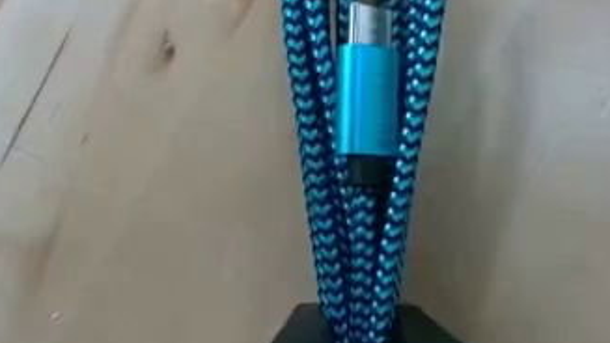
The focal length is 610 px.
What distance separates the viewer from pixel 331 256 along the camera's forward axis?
9.3 centimetres

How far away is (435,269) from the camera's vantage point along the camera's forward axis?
102 millimetres

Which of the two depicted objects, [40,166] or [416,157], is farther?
[40,166]

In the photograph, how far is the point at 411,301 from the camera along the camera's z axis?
10.2 cm

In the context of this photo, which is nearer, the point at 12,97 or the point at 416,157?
the point at 416,157

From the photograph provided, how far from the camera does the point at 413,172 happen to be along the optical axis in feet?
0.304

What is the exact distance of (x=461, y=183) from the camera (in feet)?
0.336

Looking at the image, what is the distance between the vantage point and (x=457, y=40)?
0.340ft

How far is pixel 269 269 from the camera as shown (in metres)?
0.106

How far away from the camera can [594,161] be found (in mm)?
100

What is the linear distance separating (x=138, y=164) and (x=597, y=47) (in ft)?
0.266

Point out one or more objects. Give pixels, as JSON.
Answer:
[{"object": "teal braided cable", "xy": [355, 118]}]

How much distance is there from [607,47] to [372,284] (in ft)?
0.182

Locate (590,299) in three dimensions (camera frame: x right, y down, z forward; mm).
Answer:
(48, 21, 99)

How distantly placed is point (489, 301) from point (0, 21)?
0.101m

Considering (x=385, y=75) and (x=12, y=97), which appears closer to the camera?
(x=385, y=75)

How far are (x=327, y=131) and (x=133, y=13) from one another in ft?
0.144

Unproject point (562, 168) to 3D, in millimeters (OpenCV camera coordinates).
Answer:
(43, 0, 100)
